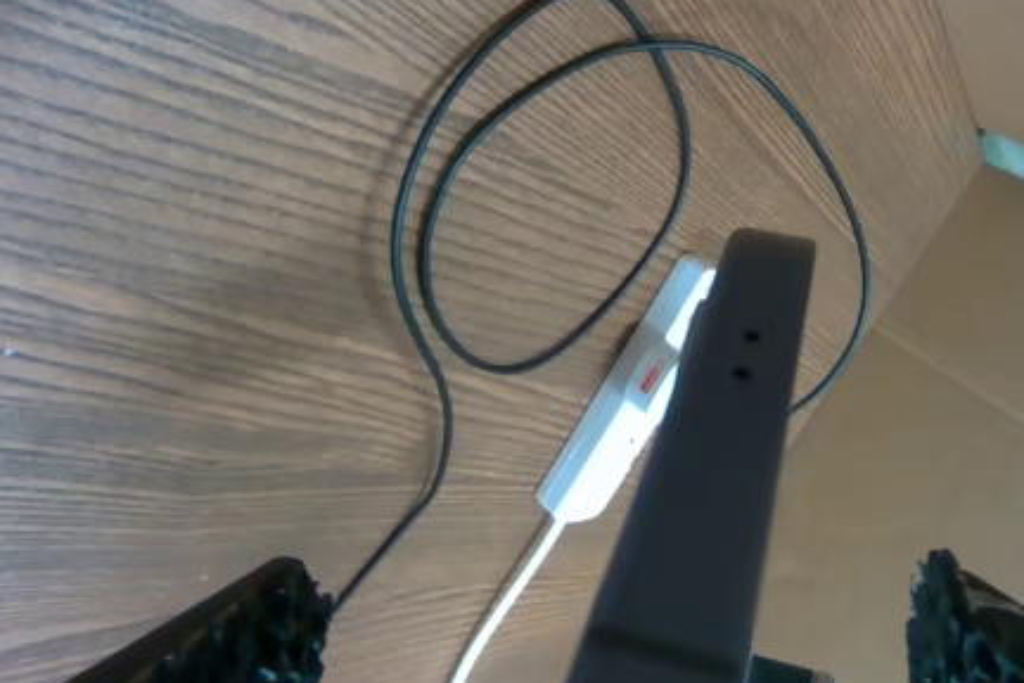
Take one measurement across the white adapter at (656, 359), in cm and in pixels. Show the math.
Physical span ≈ 20.8 cm
Endpoints: (558, 520), (713, 268)
Apparent span = √((713 - 558)² + (520 - 268)²) = 296 px
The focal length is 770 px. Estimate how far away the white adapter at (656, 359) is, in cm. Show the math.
Depth = focal length × physical span / apparent span = 770 × 20.8 / 296 = 54.1 cm
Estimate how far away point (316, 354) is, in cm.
35.4
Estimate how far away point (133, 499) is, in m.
0.326
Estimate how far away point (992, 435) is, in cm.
77.3
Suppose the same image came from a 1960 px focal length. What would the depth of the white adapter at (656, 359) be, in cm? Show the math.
Depth = focal length × physical span / apparent span = 1960 × 20.8 / 296 = 137.7 cm
